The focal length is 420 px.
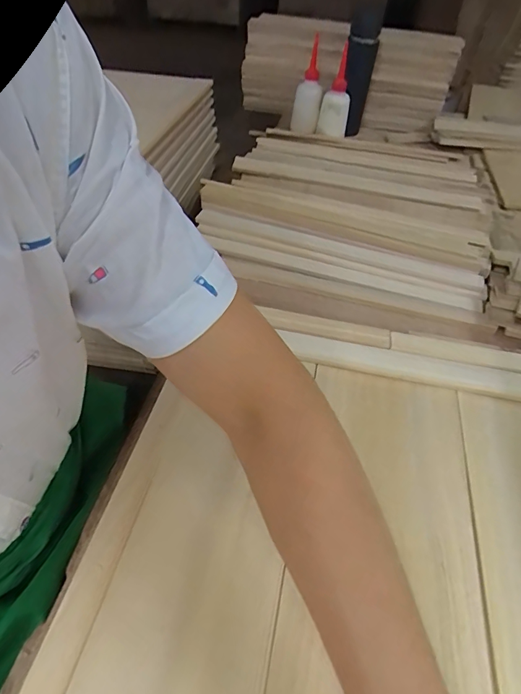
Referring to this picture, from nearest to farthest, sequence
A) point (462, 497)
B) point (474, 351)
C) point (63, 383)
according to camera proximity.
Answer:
point (63, 383) < point (462, 497) < point (474, 351)

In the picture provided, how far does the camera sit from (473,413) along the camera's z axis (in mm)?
442

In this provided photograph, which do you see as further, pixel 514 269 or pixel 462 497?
pixel 514 269

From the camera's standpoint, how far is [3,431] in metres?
0.241

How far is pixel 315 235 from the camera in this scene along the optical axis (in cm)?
62.8

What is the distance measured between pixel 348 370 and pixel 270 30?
2.921 feet

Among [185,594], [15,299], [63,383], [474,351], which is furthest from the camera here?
[474,351]

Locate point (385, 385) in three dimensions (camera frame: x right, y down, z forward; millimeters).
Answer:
(136, 42, 461)

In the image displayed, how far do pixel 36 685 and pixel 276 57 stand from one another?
44.11 inches

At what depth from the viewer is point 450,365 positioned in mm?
473

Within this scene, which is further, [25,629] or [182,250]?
[25,629]

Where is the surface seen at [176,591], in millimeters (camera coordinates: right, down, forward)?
(-63, 183, 316)

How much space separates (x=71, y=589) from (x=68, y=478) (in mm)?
106

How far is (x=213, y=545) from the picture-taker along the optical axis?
333 millimetres

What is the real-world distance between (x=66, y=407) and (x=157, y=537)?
12.7 cm

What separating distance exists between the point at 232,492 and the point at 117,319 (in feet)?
0.633

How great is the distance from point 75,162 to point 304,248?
0.455 meters

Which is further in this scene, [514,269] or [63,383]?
[514,269]

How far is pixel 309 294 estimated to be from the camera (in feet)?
1.888

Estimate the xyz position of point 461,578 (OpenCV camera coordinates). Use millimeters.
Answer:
(160, 185, 336)

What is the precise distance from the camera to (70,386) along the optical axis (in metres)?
0.296

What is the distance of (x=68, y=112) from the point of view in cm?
18.7

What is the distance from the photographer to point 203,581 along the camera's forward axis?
0.320 metres
